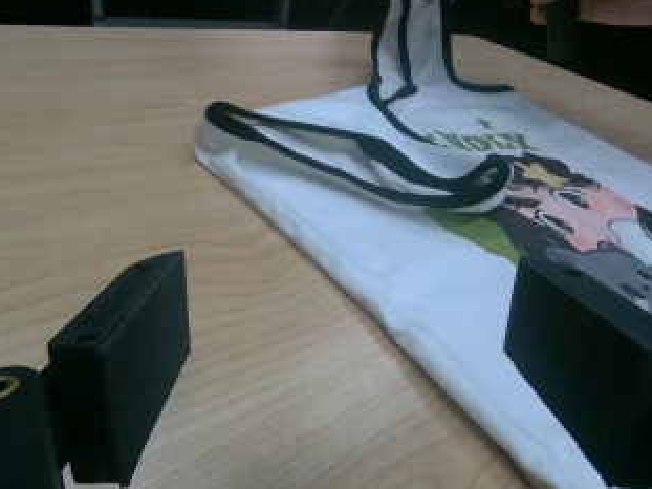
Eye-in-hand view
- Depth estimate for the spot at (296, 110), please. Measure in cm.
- 29.6 cm.
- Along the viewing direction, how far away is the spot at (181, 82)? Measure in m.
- 0.348 m.
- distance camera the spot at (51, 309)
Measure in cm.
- 15.3 cm.
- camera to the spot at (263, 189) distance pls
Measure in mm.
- 230 mm.
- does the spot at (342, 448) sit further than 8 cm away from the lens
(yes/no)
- Yes.
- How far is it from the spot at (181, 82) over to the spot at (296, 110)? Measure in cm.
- 11.3 cm.
